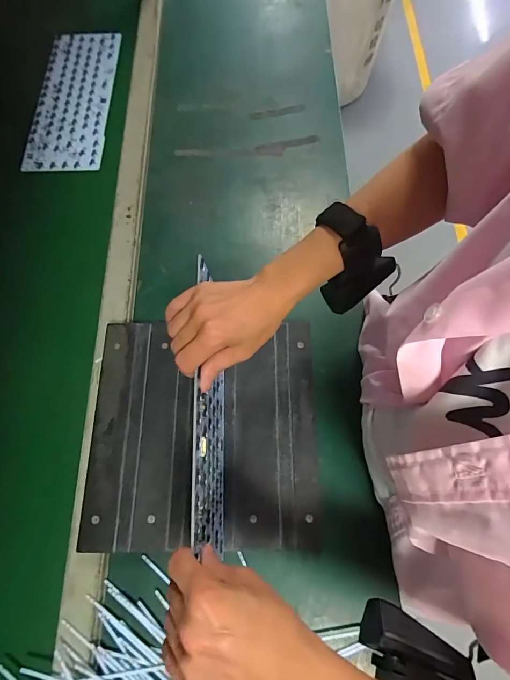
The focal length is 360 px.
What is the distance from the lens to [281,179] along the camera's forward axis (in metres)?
0.545

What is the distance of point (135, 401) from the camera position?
41.3cm

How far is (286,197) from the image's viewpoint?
1.745 ft

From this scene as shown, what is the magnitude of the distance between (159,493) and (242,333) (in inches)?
8.34

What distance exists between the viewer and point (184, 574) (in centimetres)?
23.6

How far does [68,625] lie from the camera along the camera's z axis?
1.192ft

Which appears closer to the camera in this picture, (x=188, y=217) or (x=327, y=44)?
(x=188, y=217)

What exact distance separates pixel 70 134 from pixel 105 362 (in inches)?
16.24

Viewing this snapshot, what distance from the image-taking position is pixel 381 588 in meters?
0.365

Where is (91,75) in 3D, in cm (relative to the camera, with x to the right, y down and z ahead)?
(-28.5, -46.2, 63.7)

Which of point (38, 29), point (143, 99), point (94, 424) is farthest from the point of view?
point (38, 29)

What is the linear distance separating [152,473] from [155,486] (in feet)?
0.045

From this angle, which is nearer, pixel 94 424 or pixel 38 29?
pixel 94 424

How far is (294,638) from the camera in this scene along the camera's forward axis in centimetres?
22.1

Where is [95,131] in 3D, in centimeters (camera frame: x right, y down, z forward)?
(-25.9, -33.8, 59.3)

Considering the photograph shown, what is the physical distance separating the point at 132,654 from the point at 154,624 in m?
0.031

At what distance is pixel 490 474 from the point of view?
16.9 cm

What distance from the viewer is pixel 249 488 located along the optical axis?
390 millimetres

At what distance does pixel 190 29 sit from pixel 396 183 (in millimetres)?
617

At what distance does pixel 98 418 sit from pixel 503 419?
385 mm

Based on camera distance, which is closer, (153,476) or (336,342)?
(153,476)

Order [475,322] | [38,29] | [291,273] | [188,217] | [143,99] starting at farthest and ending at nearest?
[38,29] > [143,99] > [188,217] > [291,273] > [475,322]

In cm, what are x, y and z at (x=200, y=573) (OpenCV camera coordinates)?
(-3.5, 15.1, 23.6)
